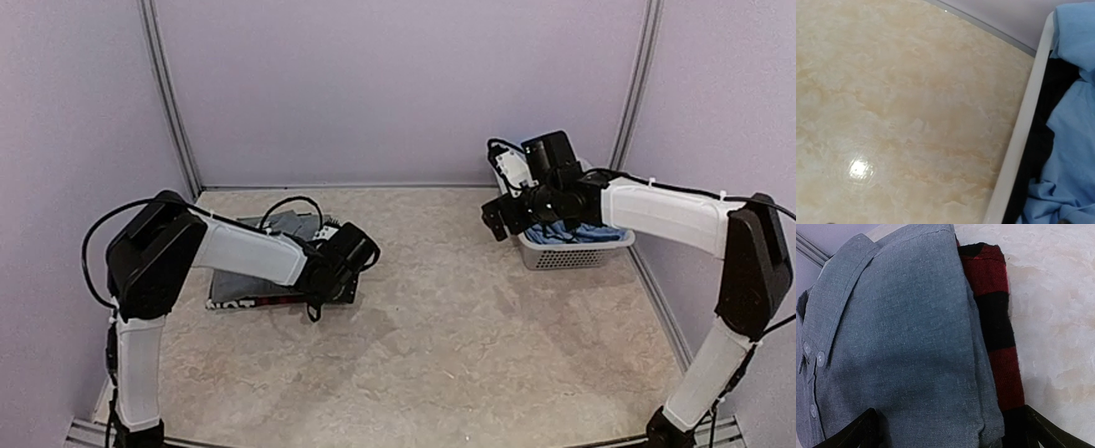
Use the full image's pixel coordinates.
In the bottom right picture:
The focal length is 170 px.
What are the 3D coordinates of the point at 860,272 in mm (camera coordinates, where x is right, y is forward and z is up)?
(-78, 129, 59)

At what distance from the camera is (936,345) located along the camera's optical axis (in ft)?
0.295

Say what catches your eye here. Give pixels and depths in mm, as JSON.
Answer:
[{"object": "plaid shirt", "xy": [994, 326], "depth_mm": 105}, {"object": "grey shirt", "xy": [903, 341], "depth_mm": 98}]

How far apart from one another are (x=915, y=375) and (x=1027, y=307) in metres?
0.097

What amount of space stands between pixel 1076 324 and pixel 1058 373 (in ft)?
0.135

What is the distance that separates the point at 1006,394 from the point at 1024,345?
0.129 feet

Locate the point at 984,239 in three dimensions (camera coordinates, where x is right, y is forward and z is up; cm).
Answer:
(4.3, 15.8, 10.7)

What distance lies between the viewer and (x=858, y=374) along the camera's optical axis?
0.356 feet

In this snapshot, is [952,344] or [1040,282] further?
[1040,282]

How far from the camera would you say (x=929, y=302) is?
9.7cm

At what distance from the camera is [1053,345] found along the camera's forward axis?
0.102 m

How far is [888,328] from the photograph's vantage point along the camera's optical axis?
4.10 inches

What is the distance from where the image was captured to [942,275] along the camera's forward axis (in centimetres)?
9.8

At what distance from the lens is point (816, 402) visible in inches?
5.01

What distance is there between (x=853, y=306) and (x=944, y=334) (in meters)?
0.089

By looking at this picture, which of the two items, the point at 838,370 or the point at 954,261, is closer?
the point at 954,261

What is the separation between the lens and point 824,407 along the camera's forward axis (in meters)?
0.120
